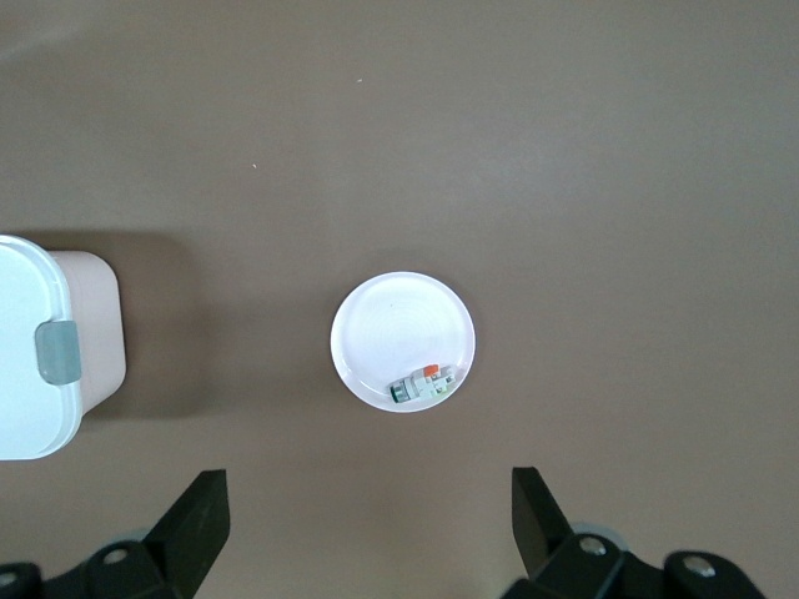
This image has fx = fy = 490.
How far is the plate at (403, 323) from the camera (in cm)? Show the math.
Real span ≈ 18.4 cm
Edges: (331, 342), (475, 342)
Span in pixels = 475 − 331 = 144 px
Distance from the camera = focal length × real span / span in pixels = 490 × 18.4 / 144 = 62.6 cm
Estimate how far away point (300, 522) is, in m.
0.679
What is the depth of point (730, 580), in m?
0.091
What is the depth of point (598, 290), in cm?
61.8
